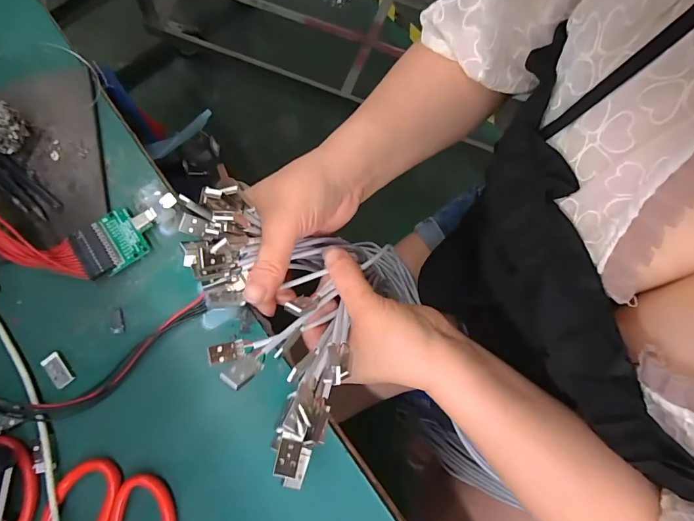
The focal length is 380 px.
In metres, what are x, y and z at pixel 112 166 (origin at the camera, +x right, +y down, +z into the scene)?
(-0.165, -0.066, 0.270)

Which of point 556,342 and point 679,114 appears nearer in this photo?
point 679,114

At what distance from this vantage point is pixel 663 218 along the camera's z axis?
0.166 meters

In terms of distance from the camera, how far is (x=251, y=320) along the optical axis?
248mm

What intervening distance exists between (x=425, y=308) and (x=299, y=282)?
0.294 ft

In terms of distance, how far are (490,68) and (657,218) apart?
0.476ft

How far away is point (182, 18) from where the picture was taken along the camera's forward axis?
1.083 meters

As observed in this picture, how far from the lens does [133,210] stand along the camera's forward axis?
0.263m

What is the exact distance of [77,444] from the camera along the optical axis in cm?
23.7

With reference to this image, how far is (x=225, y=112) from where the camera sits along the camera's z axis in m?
1.165

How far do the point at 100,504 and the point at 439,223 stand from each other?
1.329 feet

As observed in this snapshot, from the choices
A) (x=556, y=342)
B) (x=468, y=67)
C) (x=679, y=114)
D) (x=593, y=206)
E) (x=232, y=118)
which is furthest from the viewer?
(x=232, y=118)

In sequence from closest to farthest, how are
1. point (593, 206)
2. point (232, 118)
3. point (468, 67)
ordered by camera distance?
point (593, 206)
point (468, 67)
point (232, 118)

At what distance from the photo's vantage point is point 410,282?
1.315 ft

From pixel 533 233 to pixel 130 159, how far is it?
0.270 metres

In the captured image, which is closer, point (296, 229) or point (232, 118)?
point (296, 229)

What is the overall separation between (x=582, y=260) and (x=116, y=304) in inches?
11.00

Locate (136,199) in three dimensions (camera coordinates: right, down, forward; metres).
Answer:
(-0.144, -0.042, 0.263)

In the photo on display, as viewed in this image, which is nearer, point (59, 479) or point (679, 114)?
point (679, 114)

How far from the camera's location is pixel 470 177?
2.907 feet

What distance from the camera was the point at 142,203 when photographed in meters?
0.260

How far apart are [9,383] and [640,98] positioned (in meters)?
0.373

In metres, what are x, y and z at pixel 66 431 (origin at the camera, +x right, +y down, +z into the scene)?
(-0.175, 0.106, 0.238)
